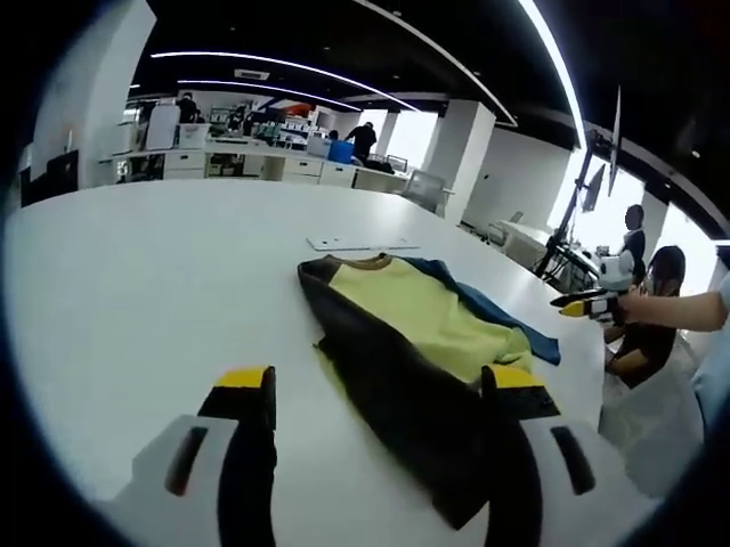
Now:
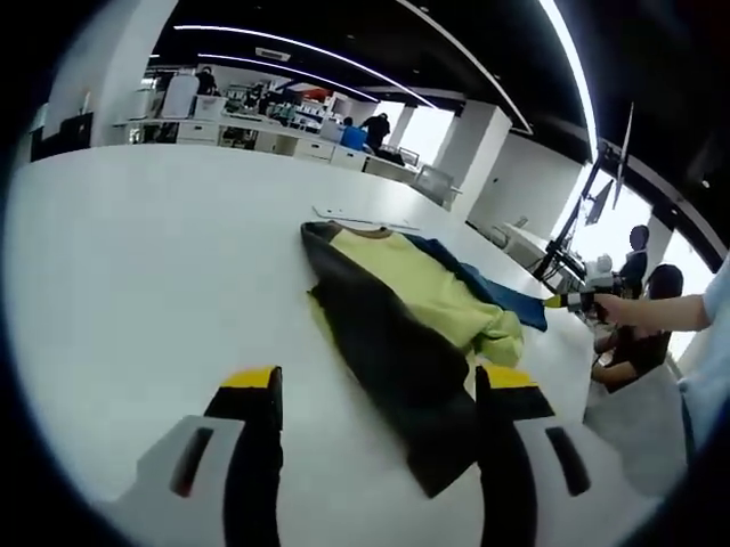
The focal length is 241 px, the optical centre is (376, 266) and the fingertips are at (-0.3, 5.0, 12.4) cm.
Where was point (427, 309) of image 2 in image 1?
[436, 346]
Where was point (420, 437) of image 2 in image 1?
[442, 481]
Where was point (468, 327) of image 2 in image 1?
[479, 357]
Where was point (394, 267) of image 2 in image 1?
[398, 299]
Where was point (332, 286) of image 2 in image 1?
[338, 336]
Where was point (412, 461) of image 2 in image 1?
[437, 502]
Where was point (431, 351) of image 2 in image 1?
[446, 397]
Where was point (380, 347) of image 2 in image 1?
[394, 398]
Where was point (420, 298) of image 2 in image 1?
[428, 332]
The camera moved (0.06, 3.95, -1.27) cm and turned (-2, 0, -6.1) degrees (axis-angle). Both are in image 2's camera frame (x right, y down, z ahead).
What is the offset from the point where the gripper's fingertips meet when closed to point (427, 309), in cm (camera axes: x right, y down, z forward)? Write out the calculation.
Same point in image 1: (436, 346)
Lens distortion: too large to triangulate
Depth by eye ≈ 27.3 cm
Right of the camera ≈ 5.9 cm
Down from the camera ≈ 5.0 cm
From the fingertips = (right, down, depth) − fingertips = (5.9, 5.0, 27.3) − (-0.3, 5.0, 12.4) = (6.2, 0.0, 14.9) cm
Would the fingertips close on that exact spot? no
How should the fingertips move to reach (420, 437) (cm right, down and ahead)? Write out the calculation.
Same point in image 1: (442, 481)
Lens distortion: too large to triangulate
Depth by eye ≈ 14.6 cm
Right of the camera ≈ 3.3 cm
Down from the camera ≈ 12.8 cm
From the fingertips = (right, down, depth) − fingertips = (3.3, 12.8, 14.6) − (-0.3, 5.0, 12.4) = (3.6, 7.8, 2.2) cm
Would the fingertips close on that exact spot? no
